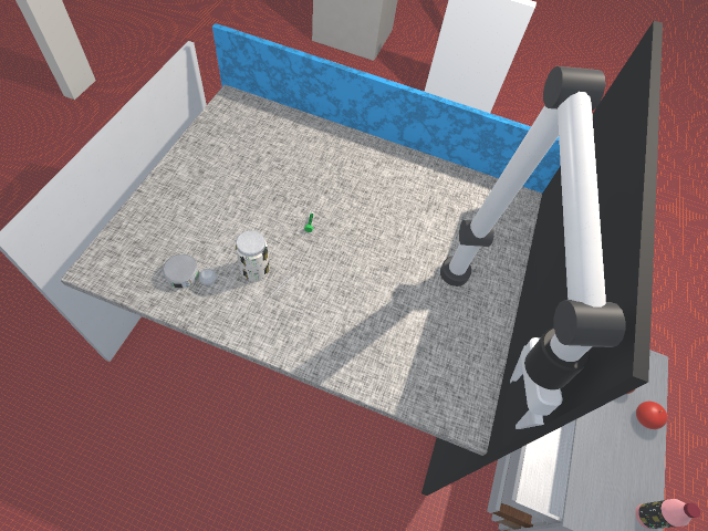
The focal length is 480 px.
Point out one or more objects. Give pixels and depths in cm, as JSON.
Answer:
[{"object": "jar", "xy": [252, 254], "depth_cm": 115.6}, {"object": "can", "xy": [180, 271], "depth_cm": 121.4}]

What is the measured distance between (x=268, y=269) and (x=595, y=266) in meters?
0.821

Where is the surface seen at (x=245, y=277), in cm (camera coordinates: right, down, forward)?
(-28.2, 3.0, 125.0)

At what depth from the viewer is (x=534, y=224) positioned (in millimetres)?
1454

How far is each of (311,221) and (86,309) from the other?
796 millimetres

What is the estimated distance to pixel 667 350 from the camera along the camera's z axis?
80.31 inches

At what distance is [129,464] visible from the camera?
1.614 metres

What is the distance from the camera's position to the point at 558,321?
67.6 centimetres

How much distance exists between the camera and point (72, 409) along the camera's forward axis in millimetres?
1686

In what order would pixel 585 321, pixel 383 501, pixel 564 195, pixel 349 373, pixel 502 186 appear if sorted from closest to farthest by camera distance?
1. pixel 585 321
2. pixel 564 195
3. pixel 502 186
4. pixel 349 373
5. pixel 383 501

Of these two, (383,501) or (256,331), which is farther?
(383,501)

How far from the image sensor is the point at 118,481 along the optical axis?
158.4 centimetres

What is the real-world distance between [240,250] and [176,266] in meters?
0.195

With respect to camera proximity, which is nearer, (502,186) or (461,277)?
(502,186)

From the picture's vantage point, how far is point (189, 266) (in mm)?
1225

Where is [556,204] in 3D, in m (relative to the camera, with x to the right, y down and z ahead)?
(0.544, -0.164, 1.293)

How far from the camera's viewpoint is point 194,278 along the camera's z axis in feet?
4.015

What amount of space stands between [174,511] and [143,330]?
0.666 metres
